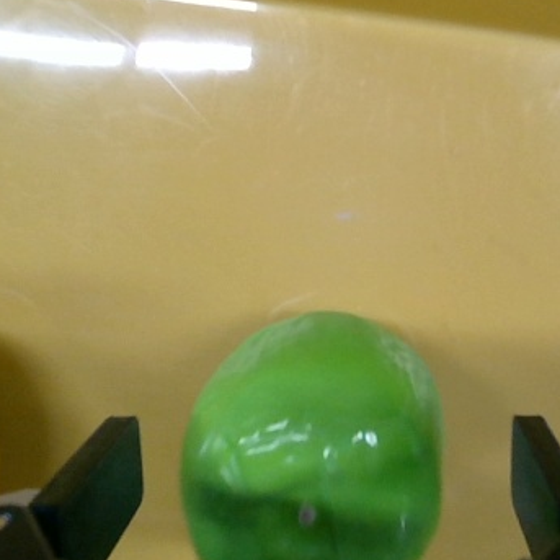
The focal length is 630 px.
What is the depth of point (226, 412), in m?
0.154
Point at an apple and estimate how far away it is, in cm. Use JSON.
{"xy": [311, 456], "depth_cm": 14.6}
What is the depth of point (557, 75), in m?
0.213
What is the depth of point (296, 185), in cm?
21.3
